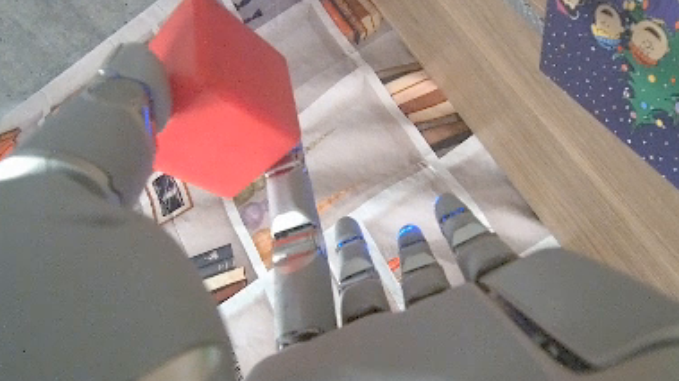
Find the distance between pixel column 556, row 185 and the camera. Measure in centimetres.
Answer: Around 44.5cm.
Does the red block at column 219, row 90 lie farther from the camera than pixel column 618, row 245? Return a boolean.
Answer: false
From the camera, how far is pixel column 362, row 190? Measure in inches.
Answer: Around 24.3in.
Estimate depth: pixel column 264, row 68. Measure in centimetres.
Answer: Pixel column 264, row 68 sits about 15.6cm away.
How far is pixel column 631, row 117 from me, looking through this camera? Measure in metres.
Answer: 0.220m, roughly.
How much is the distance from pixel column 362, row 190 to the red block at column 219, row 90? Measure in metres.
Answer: Just about 0.495m.
